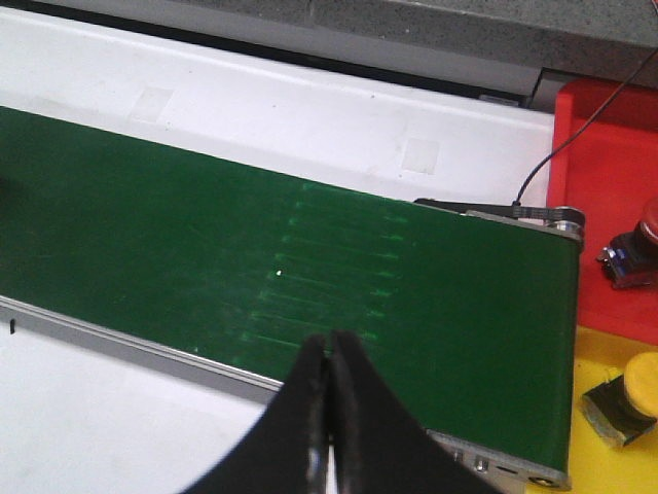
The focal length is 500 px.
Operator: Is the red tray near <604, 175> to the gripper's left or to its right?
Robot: right
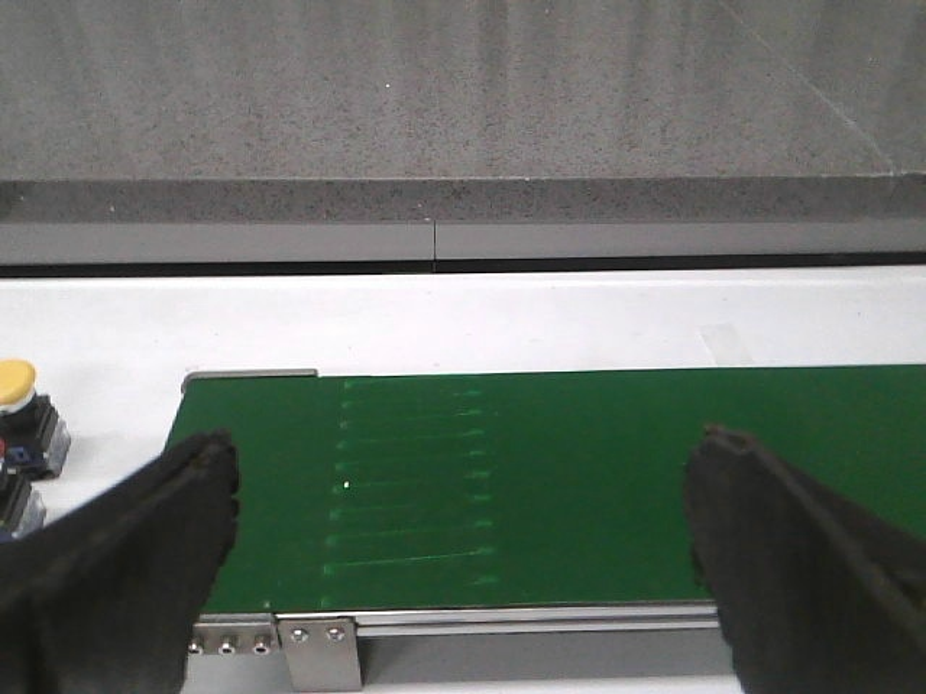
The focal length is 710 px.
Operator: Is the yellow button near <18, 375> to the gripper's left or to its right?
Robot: left
